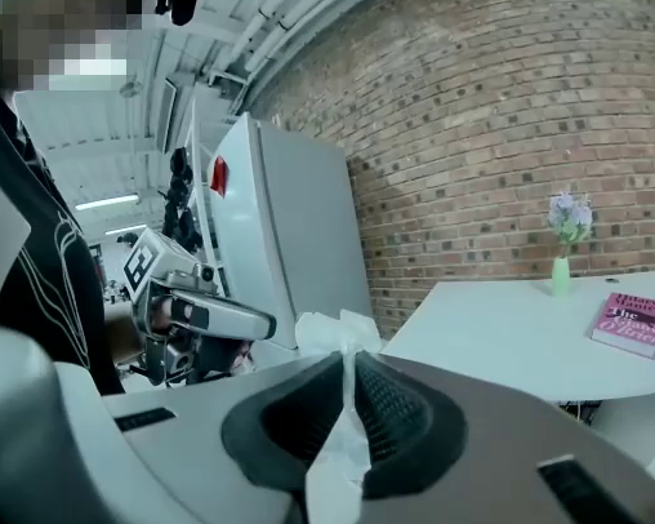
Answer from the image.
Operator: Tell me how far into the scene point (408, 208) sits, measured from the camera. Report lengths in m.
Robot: 0.903 m
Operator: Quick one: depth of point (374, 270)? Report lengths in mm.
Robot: 1128 mm
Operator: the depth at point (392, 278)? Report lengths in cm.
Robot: 106.0 cm
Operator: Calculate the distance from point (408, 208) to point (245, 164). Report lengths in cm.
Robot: 75.6 cm
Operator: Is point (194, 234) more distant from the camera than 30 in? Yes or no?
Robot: Yes
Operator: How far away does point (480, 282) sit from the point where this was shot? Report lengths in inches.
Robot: 28.7 in
